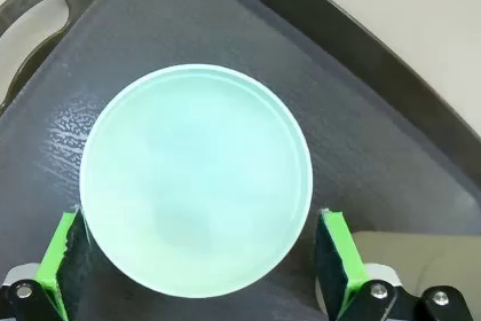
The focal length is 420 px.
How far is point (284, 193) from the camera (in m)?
0.200
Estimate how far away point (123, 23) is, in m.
0.254
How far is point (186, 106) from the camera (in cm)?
20.5
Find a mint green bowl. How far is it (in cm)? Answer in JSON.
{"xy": [197, 174], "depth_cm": 20.4}
